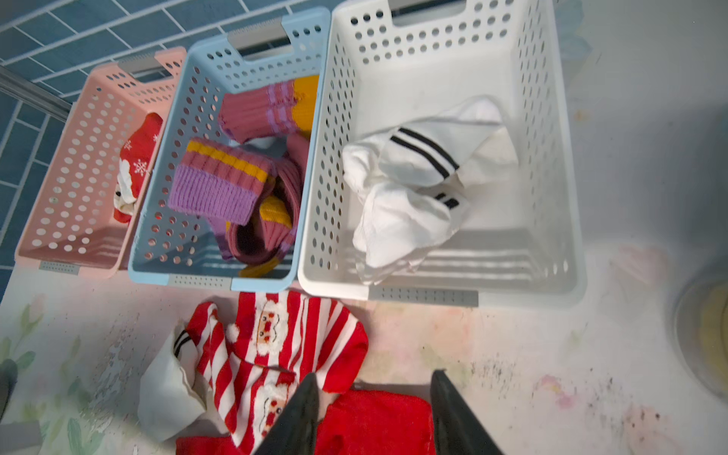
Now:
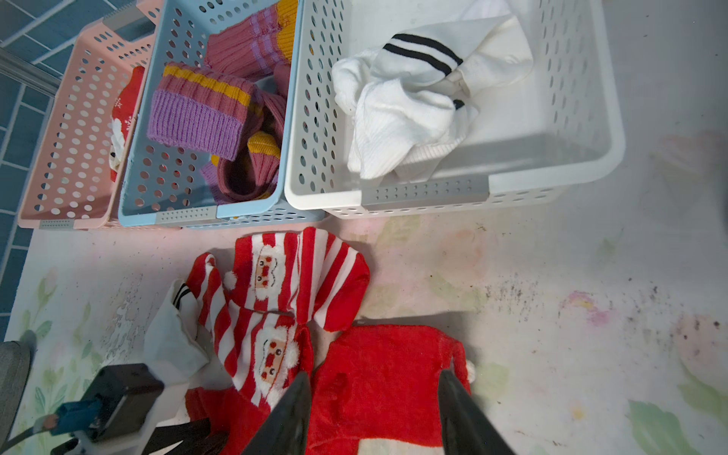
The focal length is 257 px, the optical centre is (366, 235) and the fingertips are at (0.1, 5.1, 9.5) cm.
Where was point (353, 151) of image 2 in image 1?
[360, 231]
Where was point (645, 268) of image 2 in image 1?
[606, 362]
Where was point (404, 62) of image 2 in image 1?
[408, 154]
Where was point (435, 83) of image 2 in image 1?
[435, 185]
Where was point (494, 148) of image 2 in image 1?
[482, 237]
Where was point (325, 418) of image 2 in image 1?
out of view
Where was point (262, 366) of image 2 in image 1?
[263, 424]
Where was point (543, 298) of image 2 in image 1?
[520, 379]
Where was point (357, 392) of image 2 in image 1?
out of view
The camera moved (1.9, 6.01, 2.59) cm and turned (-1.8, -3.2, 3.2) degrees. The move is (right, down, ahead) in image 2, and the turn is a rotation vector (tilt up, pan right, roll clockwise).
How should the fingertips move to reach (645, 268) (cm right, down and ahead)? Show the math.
Match in image 1: (606, 362)
Lens distortion: small, but non-square pixels can throw off triangulation
Depth by eye ≈ 18.5 cm
Right of the camera ≈ 20.2 cm
Down from the camera ≈ 2.2 cm
From the fingertips = (right, down, depth) - fingertips = (20.2, 2.2, 18.5) - (0.1, 5.1, 9.5) = (20.1, -2.9, 9.0) cm
Is that point where the fingertips would close? no
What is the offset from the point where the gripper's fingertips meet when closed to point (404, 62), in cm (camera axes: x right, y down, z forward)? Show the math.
Match in image 1: (408, 154)
Lens distortion: small
Without the rotation = (408, 154) rotated by (1.8, 3.2, -3.2) degrees = (418, 141)
Disparity in y = 141 - 62 = 79 px
Pixels from centre = 141 - 235 = -94 px
Depth = (focal length * move down - pixels from centre * move ahead) / disparity = (257 * 6.01 - (-94) * 2.59) / 79 = (1544.57 - (-243.46)) / 79 = 1788.03 / 79 = 22.6 cm
Right of the camera ≈ 3.3 cm
Down from the camera ≈ -14.3 cm
From the fingertips = (right, down, depth) - fingertips = (3.3, -14.3, 22.6) - (0.1, 5.1, 9.5) = (3.2, -19.4, 13.1) cm
Is that point where the fingertips would close? no
